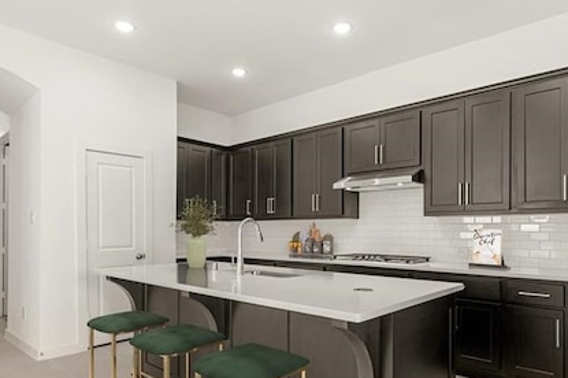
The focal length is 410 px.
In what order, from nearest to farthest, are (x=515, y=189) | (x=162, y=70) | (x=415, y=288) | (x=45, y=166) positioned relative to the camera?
(x=415, y=288), (x=515, y=189), (x=45, y=166), (x=162, y=70)

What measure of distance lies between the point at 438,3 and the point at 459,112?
1015 millimetres

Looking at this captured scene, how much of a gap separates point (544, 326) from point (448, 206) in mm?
1359

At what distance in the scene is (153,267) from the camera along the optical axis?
3536 millimetres

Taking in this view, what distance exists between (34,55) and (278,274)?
329 centimetres

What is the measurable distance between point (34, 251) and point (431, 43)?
14.7 feet

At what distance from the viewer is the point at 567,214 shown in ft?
11.4

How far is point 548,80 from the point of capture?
11.2 feet

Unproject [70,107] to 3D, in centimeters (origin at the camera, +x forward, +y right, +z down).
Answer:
(441, -220, -82)

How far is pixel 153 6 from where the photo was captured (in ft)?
11.9

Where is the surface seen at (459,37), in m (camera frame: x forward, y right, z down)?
(4.06, 1.70, -1.45)

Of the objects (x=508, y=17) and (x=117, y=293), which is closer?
(x=508, y=17)

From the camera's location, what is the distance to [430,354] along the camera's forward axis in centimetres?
208

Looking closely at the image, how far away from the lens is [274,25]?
391 cm

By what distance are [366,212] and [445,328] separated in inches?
112

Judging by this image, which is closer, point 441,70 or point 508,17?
point 508,17

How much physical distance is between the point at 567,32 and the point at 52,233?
509 centimetres

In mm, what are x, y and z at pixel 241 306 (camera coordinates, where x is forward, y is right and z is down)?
(2500, -260, 728)

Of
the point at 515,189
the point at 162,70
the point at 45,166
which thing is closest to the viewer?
the point at 515,189

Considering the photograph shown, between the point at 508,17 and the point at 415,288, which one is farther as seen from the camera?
the point at 508,17

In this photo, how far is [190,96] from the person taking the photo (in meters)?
5.92

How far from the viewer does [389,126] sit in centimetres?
451

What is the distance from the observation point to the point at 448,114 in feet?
13.3
